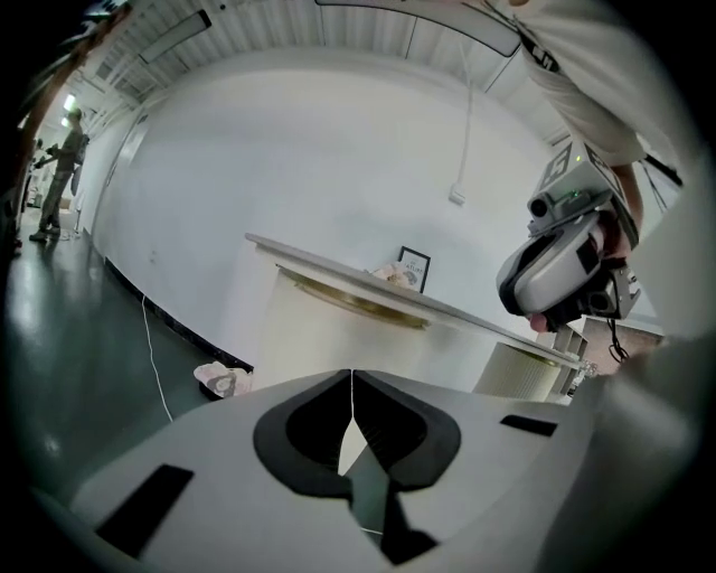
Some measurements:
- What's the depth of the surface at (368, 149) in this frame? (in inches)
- Roughly 30 in
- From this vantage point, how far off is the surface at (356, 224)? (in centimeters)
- Roughly 78 cm
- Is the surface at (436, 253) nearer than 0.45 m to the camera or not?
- No
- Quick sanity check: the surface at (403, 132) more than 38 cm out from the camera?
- Yes
